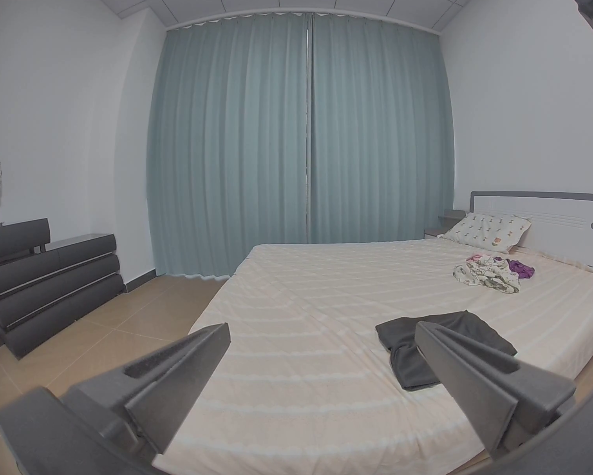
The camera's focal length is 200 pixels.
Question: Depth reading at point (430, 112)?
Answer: about 1.67 m

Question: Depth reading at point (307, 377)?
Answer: about 0.37 m

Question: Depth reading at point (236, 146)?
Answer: about 1.80 m

